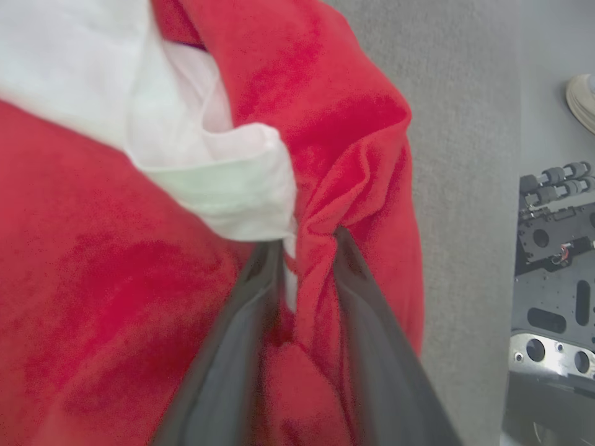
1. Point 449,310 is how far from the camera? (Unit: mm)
About 137 millimetres.
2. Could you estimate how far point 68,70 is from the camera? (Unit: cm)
About 10 centimetres.
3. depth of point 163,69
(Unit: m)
About 0.10 metres.
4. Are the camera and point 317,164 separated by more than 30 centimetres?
No.
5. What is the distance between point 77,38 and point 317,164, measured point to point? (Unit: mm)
About 88 millimetres.
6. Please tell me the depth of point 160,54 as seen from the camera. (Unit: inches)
About 4 inches.
